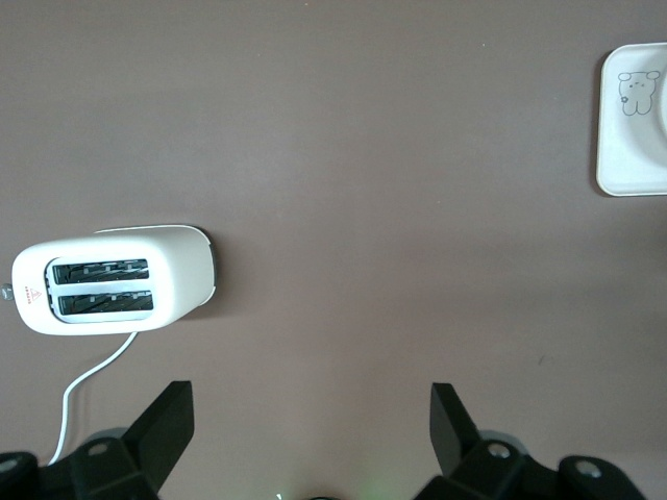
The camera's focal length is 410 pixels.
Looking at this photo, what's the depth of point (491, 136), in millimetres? 626 millimetres.
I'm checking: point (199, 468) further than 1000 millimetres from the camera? No.
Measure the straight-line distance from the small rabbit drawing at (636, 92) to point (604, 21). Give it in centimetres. 11.5 centimetres.
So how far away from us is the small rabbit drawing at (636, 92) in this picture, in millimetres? 601 millimetres.
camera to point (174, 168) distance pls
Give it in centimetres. 65.4 centimetres.
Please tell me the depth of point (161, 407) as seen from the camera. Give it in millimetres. 128 millimetres.
